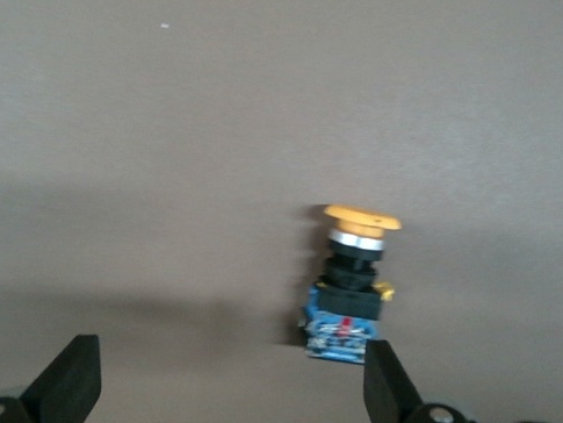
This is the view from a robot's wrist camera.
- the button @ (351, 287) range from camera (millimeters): 229
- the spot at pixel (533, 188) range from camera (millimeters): 271
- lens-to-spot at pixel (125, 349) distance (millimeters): 243
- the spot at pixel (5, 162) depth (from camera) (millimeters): 226
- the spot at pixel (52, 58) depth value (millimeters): 226
